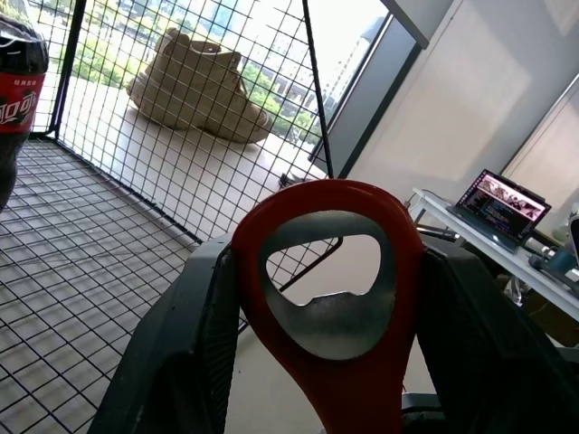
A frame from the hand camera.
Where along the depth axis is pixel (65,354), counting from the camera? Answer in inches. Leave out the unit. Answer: 6.4
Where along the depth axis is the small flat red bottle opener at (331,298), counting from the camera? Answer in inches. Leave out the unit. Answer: 4.3
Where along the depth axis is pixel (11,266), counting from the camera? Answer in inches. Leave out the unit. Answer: 7.4
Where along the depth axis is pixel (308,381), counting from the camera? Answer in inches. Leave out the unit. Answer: 3.5
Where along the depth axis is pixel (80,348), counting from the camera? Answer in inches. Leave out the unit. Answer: 6.6
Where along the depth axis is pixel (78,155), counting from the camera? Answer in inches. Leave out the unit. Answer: 12.6
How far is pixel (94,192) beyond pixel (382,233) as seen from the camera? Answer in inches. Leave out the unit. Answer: 8.1
